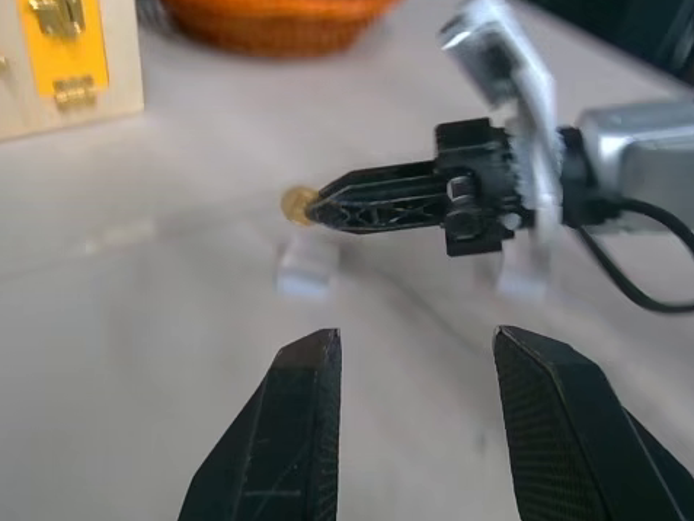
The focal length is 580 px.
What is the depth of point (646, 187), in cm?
26.1
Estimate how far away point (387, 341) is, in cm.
30.9
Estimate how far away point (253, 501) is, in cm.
6.2
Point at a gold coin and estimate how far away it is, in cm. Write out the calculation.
Location: (298, 197)
Opposite edges: (294, 223), (302, 186)
Span in the image = sqrt((302 - 294)^2 + (223 - 186)^2) = 38 px
True span ≈ 2.2 cm
Depth = focal length * true span / span in the image = 580 * 2.2 / 38 = 33.6 cm
